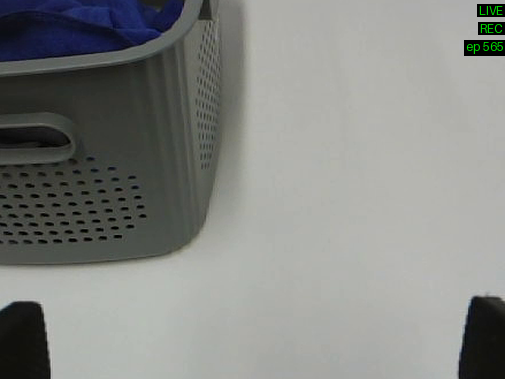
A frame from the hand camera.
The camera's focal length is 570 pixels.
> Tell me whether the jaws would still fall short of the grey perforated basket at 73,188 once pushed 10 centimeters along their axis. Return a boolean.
True
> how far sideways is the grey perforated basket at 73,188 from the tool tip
10.9 centimeters to the left
